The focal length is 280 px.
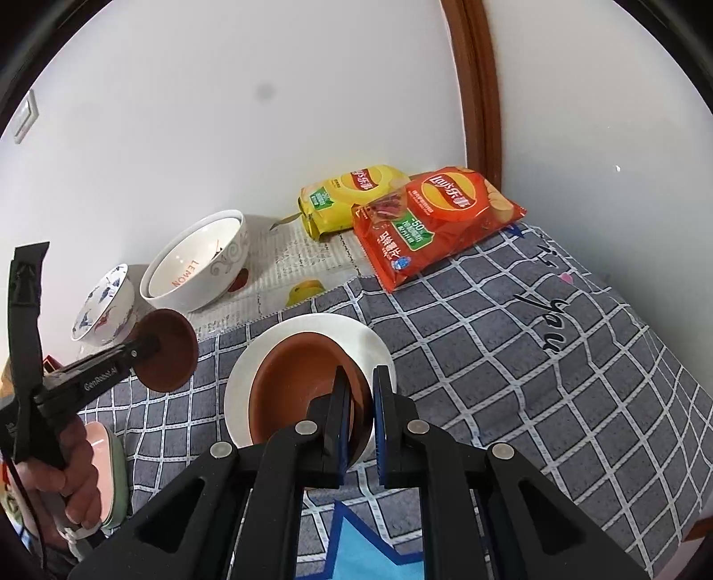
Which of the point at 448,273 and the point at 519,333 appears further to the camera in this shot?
the point at 448,273

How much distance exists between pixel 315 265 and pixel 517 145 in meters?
0.415

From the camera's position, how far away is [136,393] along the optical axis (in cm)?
26.0

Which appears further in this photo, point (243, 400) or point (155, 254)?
point (155, 254)

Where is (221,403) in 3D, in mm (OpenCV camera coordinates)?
(-141, 99, 236)

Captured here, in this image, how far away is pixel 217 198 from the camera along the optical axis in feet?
1.315

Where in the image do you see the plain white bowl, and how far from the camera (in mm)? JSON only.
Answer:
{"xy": [370, 344], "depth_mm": 188}

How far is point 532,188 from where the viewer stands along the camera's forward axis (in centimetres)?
39.6

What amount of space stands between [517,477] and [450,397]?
147 mm

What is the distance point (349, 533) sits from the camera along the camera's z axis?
143 mm

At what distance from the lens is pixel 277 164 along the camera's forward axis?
0.402m

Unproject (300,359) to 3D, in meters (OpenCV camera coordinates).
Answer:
(-0.028, 0.025, 0.122)

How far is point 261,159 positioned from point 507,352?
1.440 ft

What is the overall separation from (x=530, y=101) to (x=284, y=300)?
482mm

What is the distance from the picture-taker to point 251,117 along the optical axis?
0.334 m

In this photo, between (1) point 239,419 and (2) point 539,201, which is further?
(2) point 539,201

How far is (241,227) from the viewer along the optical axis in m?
0.330

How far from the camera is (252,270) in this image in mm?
378
